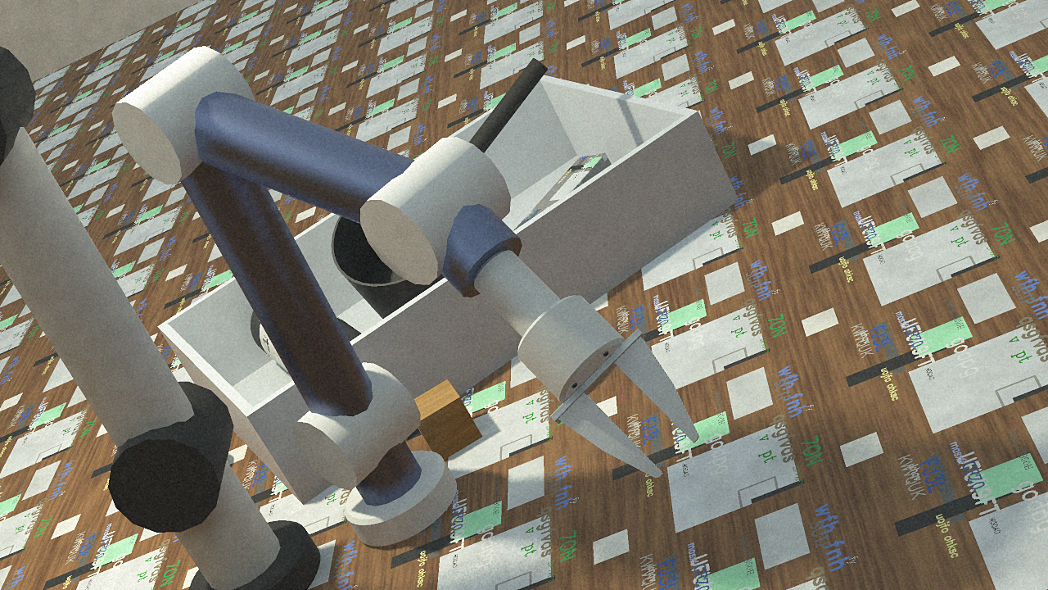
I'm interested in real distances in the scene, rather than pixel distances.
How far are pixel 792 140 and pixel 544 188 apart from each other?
366 mm

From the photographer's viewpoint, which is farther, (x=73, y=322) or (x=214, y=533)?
(x=214, y=533)

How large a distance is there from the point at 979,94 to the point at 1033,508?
0.74 metres

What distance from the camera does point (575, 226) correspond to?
1.85 m

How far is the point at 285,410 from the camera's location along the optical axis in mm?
1749

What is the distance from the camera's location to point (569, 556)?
1.48m

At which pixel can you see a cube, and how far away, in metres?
[445,420], 1.712 metres

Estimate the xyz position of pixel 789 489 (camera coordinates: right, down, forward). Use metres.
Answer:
(0.222, 0.163, 1.411)

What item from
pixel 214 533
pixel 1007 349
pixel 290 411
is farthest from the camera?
pixel 290 411

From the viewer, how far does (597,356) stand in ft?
4.21

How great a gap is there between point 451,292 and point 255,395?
39.3cm

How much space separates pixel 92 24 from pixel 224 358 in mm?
2592

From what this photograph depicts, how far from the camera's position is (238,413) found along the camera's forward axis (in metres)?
1.80

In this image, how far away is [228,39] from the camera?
387.4cm

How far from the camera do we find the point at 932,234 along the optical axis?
166.3 cm

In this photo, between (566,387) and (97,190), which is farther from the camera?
(97,190)

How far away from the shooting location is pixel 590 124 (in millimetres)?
2157

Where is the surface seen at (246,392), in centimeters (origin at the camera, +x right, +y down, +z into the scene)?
(-34.4, 12.1, 209.5)
